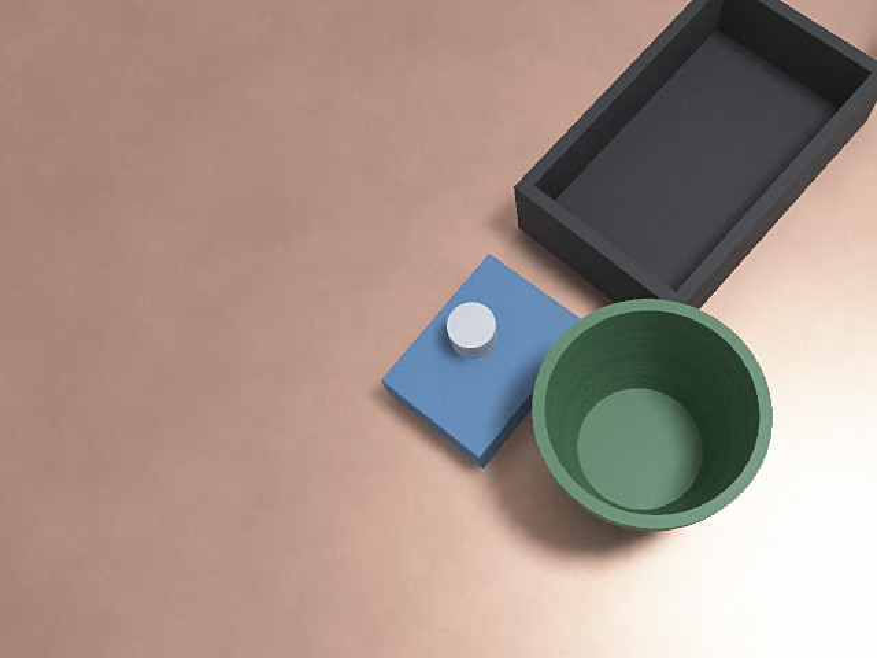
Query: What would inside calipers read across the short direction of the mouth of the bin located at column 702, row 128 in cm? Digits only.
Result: 7.6
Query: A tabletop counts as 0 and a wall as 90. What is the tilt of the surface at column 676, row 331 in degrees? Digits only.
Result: 83
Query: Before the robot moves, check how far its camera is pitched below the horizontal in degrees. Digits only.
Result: 70
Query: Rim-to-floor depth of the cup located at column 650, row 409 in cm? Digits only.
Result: 6.3
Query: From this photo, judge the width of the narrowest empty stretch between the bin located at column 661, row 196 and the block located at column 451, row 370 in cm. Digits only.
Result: 2.1
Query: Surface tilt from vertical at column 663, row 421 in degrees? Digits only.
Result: 90
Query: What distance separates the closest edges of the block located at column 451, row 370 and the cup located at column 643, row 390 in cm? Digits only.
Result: 1.1
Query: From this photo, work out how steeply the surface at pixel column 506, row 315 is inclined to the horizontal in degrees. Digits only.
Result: 0
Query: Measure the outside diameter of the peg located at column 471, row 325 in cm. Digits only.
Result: 2.0
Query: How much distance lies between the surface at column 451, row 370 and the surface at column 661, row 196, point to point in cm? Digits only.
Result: 12.7
